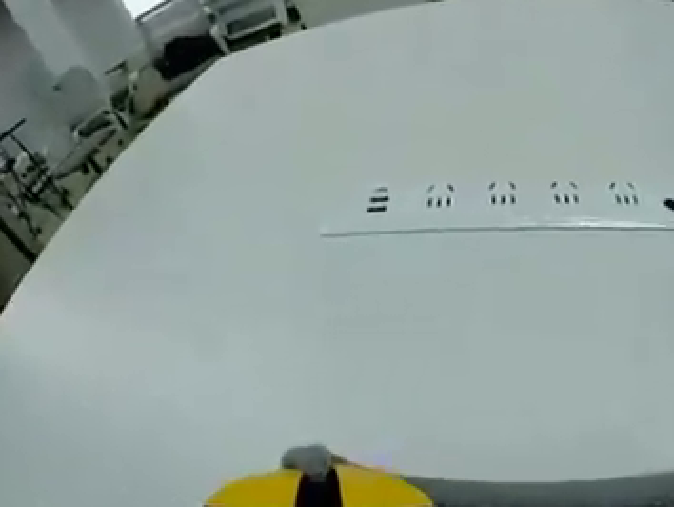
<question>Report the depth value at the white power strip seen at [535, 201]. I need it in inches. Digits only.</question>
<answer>9.6</answer>
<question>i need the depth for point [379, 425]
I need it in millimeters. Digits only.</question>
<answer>179</answer>
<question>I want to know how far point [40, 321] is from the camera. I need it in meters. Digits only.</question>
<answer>0.350</answer>
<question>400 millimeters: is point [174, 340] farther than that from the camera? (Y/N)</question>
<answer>N</answer>
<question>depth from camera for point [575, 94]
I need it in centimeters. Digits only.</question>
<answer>31.6</answer>
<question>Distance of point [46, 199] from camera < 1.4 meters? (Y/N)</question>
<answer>N</answer>
